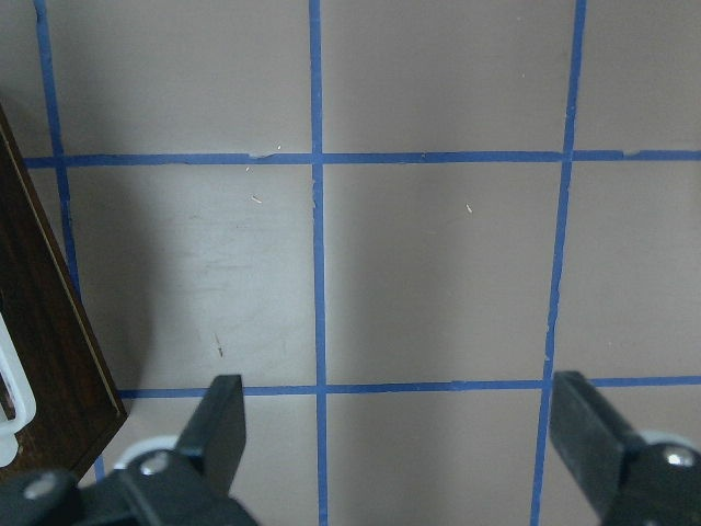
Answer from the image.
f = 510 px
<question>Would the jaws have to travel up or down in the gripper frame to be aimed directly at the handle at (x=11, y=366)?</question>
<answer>down</answer>
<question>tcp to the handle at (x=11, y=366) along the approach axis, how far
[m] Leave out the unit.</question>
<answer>0.163</answer>
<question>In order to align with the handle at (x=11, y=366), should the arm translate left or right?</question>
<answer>left</answer>
